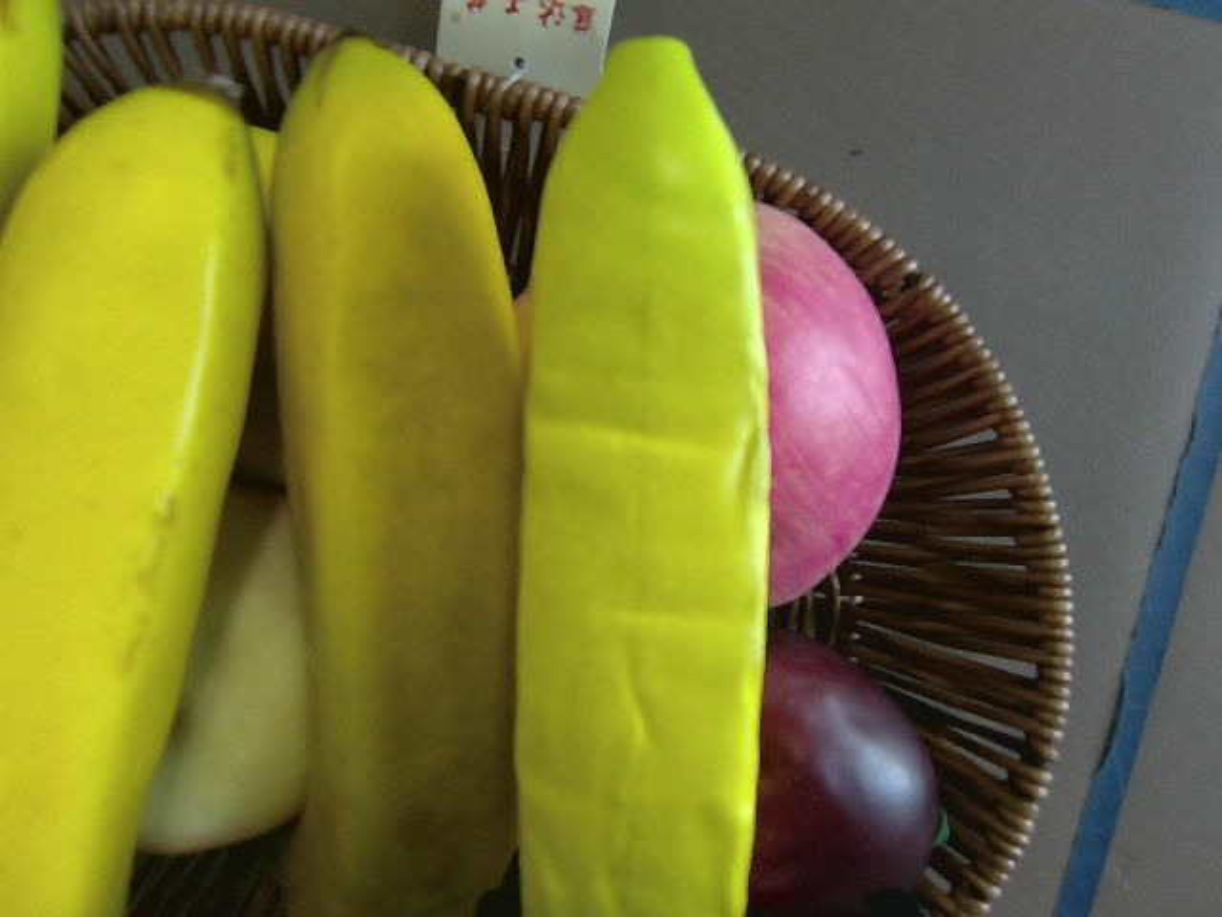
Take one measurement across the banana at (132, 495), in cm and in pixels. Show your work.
Physical size ≈ 11.7 cm
Edge pixels: (132, 92), (132, 853)
Size in the image = 853 - 92 = 761 px
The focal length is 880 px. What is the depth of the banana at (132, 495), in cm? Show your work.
Distance = focal length * physical size / size in the image = 880 * 11.7 / 761 = 13.5 cm
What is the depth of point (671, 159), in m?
0.113
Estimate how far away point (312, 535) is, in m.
0.138
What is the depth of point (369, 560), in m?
0.135
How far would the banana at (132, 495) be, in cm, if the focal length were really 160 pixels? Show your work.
Distance = focal length * physical size / size in the image = 160 * 11.7 / 761 = 2.5 cm
